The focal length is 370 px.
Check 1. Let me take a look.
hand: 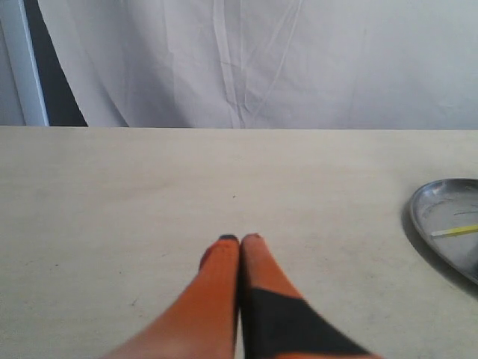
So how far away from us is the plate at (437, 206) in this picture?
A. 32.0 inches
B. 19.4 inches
B.

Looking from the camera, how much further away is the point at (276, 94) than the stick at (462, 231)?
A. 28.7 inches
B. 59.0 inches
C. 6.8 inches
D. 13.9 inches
D.

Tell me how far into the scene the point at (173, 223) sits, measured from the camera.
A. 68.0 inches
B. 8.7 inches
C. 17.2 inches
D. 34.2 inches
C.

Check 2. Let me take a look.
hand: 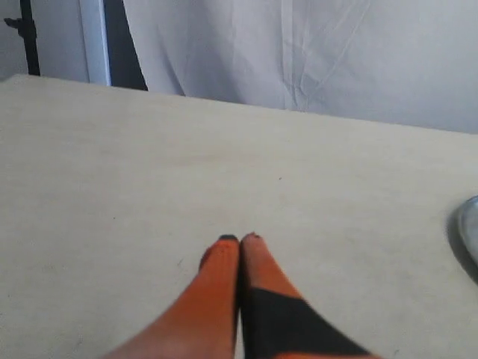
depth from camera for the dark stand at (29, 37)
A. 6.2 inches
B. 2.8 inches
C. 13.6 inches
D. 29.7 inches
D.

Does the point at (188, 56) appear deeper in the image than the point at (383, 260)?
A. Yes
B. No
A.

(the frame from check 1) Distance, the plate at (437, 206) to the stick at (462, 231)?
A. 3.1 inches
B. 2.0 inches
B.

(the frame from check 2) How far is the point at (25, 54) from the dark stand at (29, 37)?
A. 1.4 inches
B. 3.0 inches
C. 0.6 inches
A.

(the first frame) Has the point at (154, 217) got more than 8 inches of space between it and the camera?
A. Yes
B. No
A.

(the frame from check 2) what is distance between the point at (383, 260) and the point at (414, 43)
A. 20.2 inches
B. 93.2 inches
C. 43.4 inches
A.

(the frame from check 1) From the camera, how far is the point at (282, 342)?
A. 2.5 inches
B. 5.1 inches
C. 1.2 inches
A.

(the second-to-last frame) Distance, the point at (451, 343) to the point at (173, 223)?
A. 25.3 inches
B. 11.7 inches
B.

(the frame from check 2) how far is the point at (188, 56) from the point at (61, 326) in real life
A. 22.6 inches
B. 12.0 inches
A.

